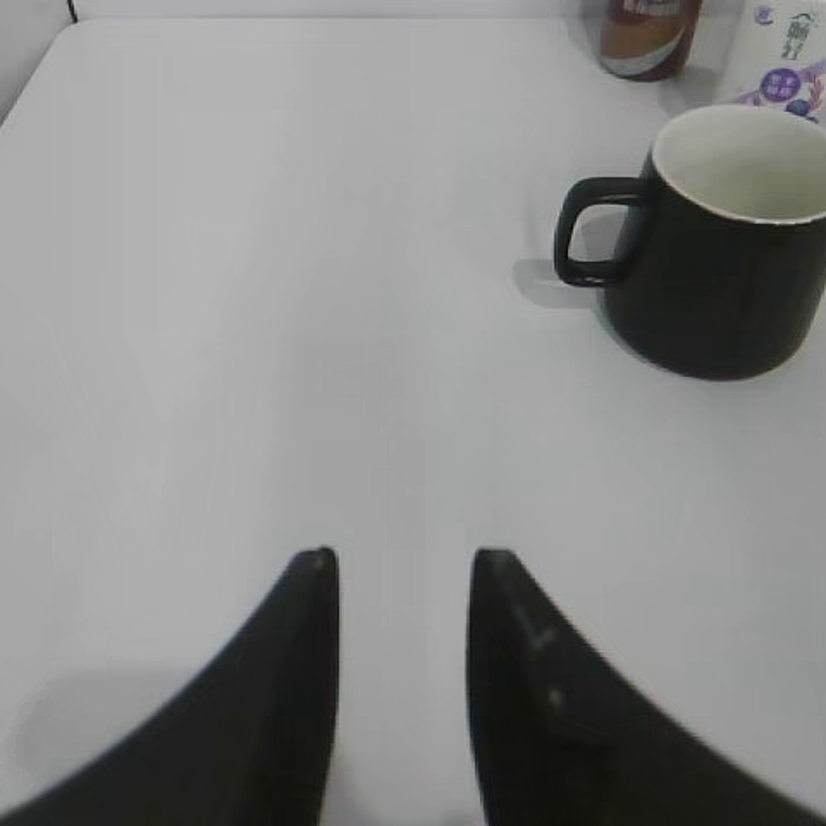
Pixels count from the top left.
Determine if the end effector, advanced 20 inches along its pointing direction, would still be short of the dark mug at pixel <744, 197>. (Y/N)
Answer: N
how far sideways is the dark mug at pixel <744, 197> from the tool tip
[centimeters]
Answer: right: 15.8
